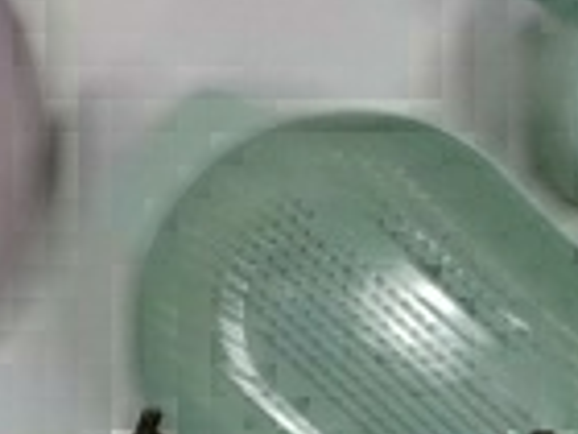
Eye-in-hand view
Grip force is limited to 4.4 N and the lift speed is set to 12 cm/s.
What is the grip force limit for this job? The grip force limit is 4.4 N.
Range to the spot at pixel (419, 398), in inches? 22.9 inches
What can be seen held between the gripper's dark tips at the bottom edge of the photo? Nothing can be seen held between the tips.
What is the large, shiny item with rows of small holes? It is a green strainer.
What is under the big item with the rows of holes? A pale, whitish surface
